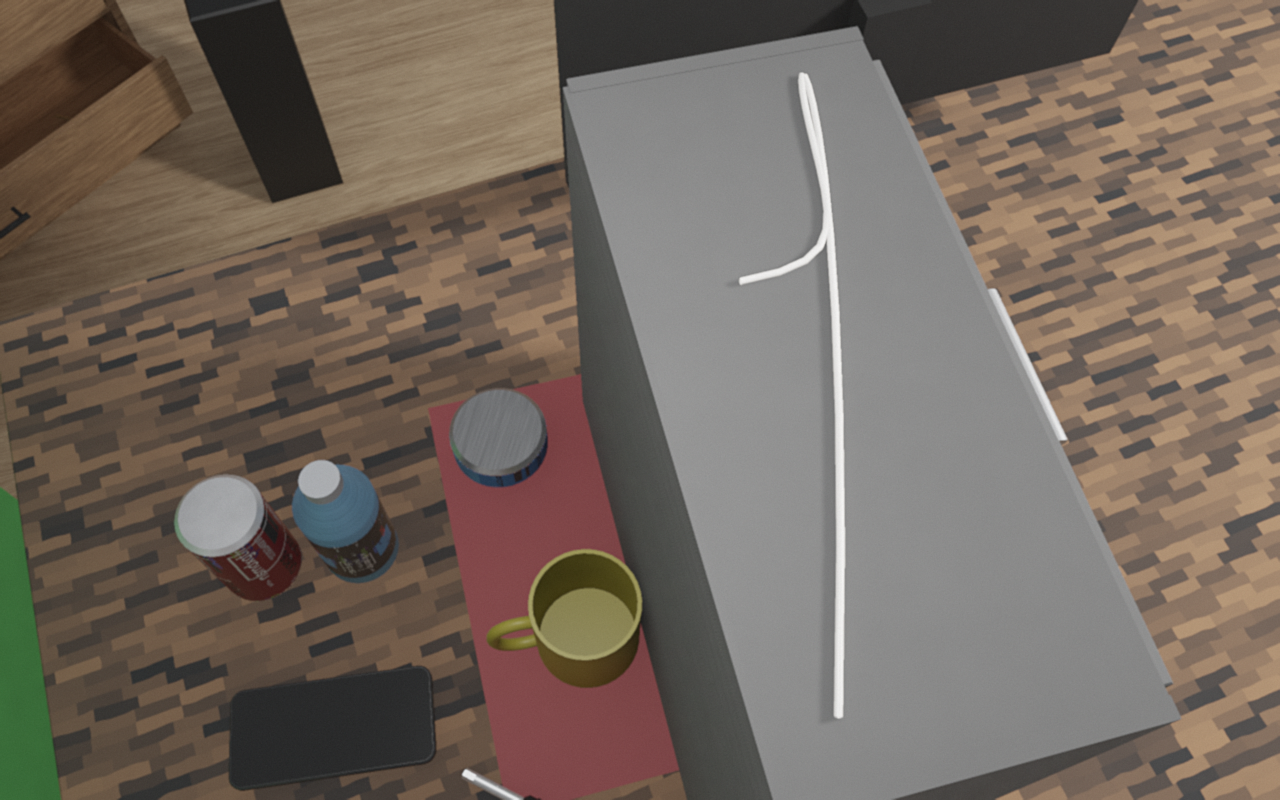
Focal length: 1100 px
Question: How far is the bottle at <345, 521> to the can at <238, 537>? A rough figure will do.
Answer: 78 millimetres

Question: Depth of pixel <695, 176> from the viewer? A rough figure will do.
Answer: 622 millimetres

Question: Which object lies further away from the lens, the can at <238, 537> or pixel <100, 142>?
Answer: pixel <100, 142>

